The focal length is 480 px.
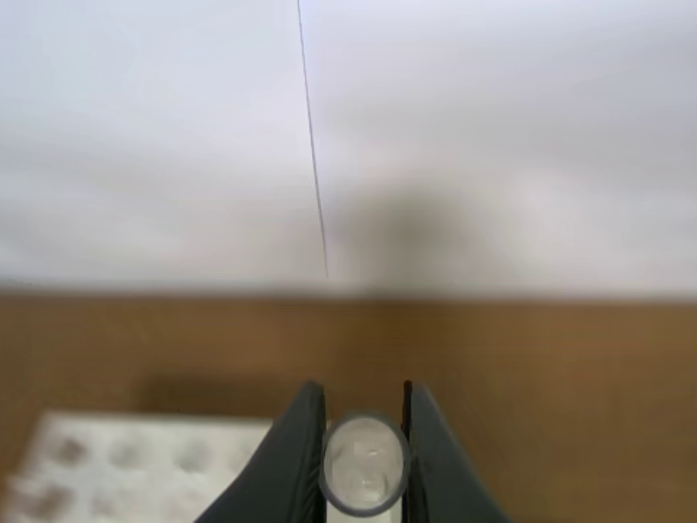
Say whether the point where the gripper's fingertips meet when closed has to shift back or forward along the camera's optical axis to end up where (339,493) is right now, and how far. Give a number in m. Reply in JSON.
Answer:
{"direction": "back", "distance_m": 0.031}

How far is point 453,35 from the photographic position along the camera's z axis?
0.23m

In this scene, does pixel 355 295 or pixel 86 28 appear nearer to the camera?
pixel 86 28

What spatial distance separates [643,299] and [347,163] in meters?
0.26

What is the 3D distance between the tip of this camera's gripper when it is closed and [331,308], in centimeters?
26.4

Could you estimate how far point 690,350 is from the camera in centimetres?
33.1

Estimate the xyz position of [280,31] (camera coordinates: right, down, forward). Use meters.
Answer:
(-0.032, -0.110, 0.229)

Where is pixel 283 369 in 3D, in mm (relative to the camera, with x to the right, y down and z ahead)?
(-45, 76, 335)

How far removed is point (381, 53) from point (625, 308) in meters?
0.27

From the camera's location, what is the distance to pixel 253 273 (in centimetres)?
37.8

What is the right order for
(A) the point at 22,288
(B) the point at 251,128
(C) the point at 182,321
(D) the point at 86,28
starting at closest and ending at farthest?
(D) the point at 86,28 < (B) the point at 251,128 < (C) the point at 182,321 < (A) the point at 22,288

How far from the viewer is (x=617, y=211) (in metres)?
0.32

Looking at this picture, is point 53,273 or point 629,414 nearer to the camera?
point 629,414

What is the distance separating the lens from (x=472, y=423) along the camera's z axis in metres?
0.31

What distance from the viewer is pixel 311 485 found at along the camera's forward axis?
6.6cm

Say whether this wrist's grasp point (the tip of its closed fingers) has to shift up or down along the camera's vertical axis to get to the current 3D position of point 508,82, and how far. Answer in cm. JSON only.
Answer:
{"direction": "up", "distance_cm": 12.4}

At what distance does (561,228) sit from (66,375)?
0.37 meters

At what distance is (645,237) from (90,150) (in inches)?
14.92

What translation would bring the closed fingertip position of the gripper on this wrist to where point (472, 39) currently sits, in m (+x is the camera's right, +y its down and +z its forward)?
(0.056, -0.138, 0.128)

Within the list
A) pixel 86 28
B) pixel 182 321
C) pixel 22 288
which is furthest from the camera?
pixel 22 288

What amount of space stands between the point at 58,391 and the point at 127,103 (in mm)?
205

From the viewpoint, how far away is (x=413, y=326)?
0.35m

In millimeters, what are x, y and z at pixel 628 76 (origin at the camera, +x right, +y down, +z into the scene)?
(143, -95, 238)

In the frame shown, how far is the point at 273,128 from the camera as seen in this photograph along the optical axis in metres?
0.27

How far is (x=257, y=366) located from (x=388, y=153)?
0.17 metres

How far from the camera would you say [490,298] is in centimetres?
36.4

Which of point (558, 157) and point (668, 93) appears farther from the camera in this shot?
point (558, 157)
